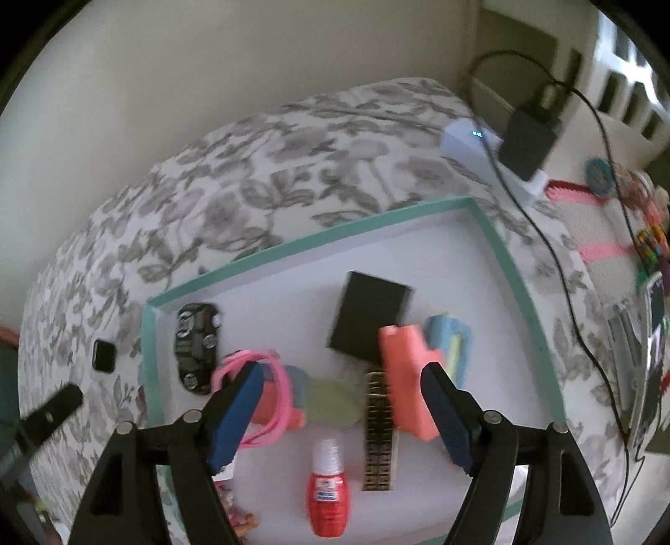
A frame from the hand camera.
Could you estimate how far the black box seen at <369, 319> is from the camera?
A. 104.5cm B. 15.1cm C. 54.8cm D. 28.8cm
B.
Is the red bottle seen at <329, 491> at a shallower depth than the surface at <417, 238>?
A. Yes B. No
A.
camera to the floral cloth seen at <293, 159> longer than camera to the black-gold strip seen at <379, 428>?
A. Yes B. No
A.
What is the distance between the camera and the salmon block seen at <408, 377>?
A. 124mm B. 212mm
A.
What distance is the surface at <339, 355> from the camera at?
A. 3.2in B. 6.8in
B.
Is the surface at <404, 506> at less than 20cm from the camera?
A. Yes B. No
A.
